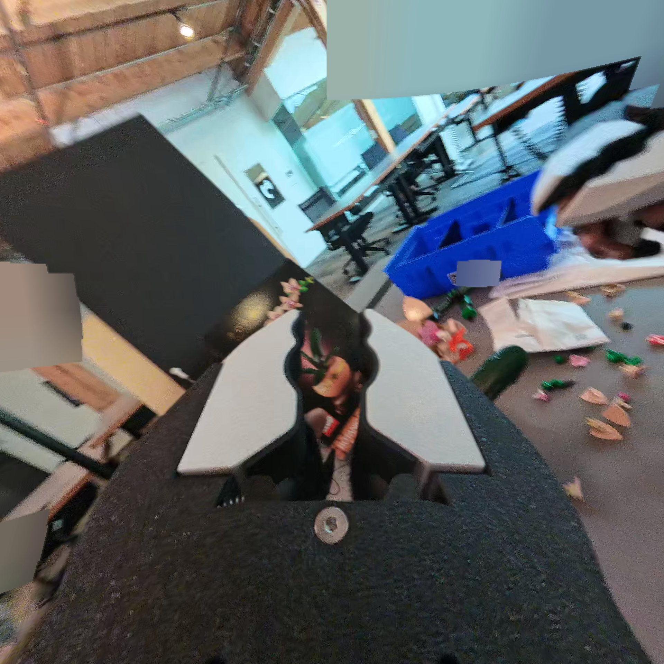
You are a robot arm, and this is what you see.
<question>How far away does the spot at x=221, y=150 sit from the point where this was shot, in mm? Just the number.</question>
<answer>4739</answer>
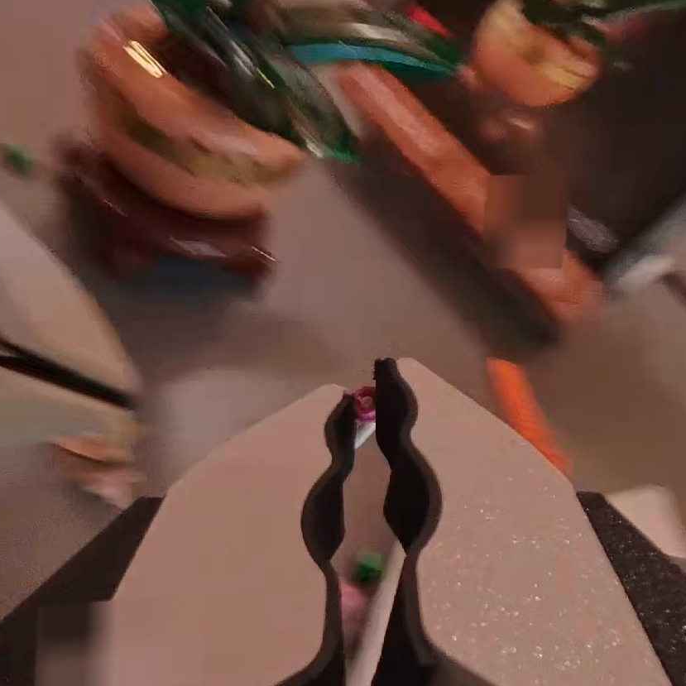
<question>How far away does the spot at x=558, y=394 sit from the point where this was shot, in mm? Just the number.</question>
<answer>354</answer>
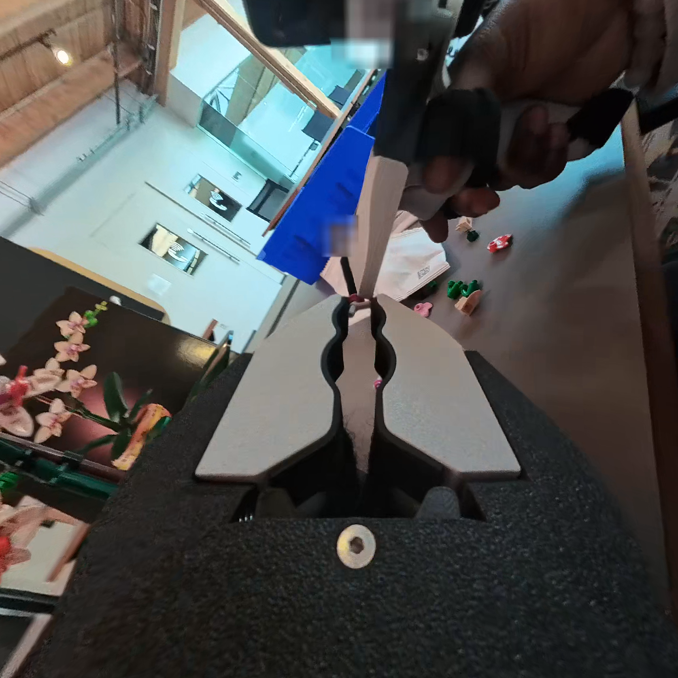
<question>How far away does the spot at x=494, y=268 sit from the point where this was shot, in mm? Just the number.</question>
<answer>192</answer>
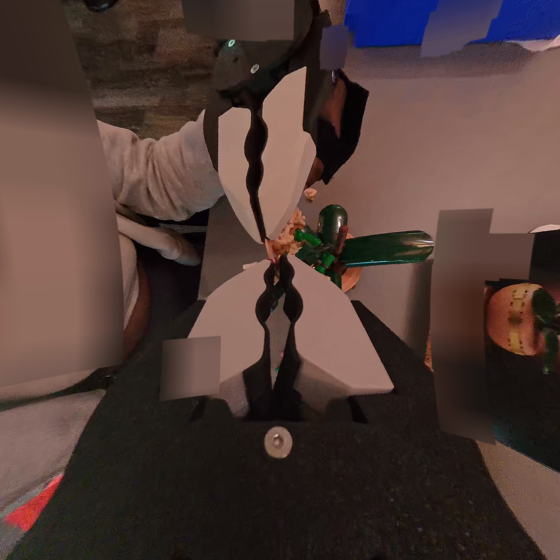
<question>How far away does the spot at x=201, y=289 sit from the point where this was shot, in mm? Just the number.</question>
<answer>370</answer>
